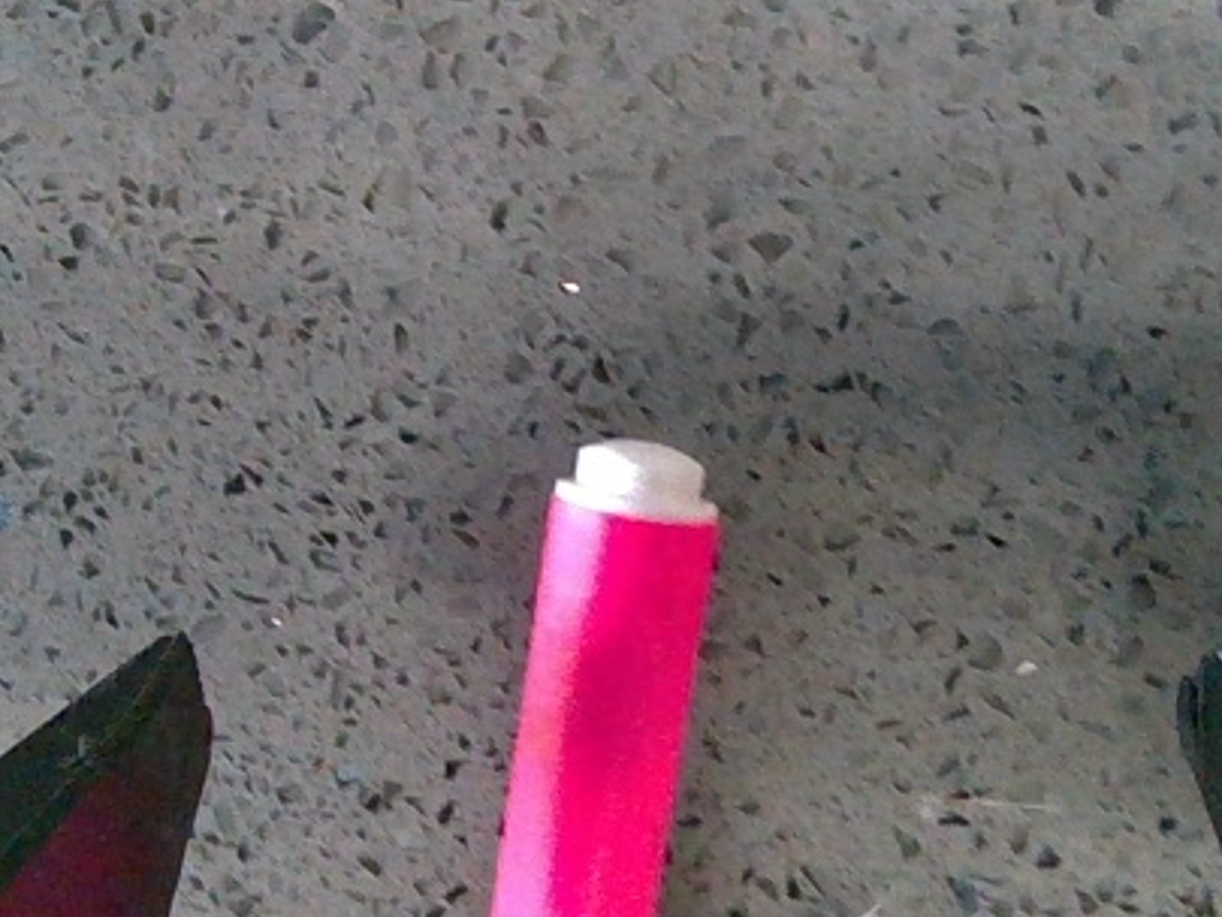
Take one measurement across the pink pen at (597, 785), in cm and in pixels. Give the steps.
Real size ~ 1.5 cm
Edges: (510, 773), (674, 797)
Apparent size = sqrt((674 - 510)**2 + (797 - 773)**2) = 166 px
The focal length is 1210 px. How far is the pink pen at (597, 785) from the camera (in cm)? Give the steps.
Depth = focal length * real size / apparent size = 1210 * 1.5 / 166 = 10.9 cm
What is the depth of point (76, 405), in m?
0.13
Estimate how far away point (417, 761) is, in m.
0.12
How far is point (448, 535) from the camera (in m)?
0.12
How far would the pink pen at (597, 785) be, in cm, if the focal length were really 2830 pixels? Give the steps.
Depth = focal length * real size / apparent size = 2830 * 1.5 / 166 = 25.6 cm
